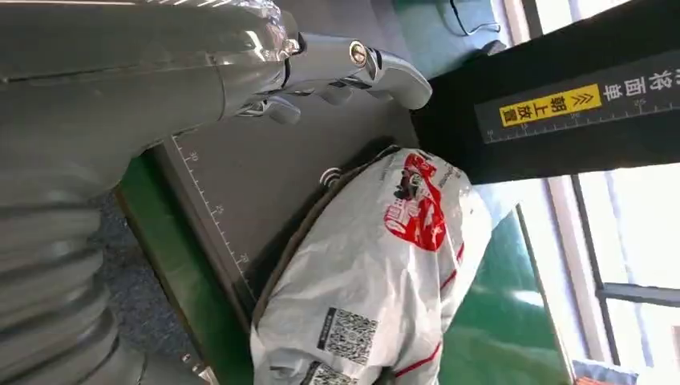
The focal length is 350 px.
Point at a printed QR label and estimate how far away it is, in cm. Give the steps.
Position in the image: (346, 340)
Edge pixels: (323, 327), (371, 343)
Apparent size = sqrt((371 - 323)^2 + (343 - 327)^2) = 51 px
Physical size: about 3.9 cm
Distance = focal length * physical size / apparent size = 350 * 3.9 / 51 = 26.8 cm
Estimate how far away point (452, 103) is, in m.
0.41
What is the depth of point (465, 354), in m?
0.56
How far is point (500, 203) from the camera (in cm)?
64.0
